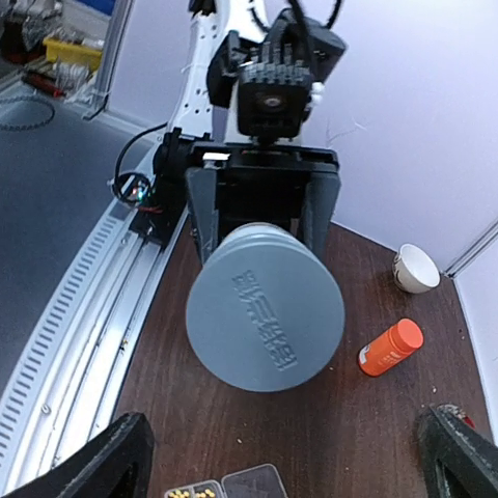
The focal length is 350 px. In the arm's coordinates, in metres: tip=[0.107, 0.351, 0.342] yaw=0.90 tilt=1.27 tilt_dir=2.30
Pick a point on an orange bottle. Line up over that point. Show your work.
Orange bottle: pixel (402, 339)
Where the gripper would land: (143, 494)
Offset right in the image ≈ 0.307 m
Offset up in the image ≈ 0.224 m
Image right, in the arm's axes = (cos(yaw), sin(yaw)) = (cos(0.90), sin(0.90)) = (0.622, 0.783)
Image up, in the arm's axes = (-sin(yaw), cos(yaw)) = (-0.783, 0.622)
Move = offset right × image right + offset up × image up = 0.307 × (0.622, 0.783) + 0.224 × (-0.783, 0.622) = (0.016, 0.380) m
Goal = tip + move = (0.107, 0.351) + (0.016, 0.380) = (0.123, 0.731) m
Length of the move = √(0.016² + 0.380²) = 0.380 m
Lined up to begin with (within 0.02 m)? 0.380 ≥ 0.02, so no
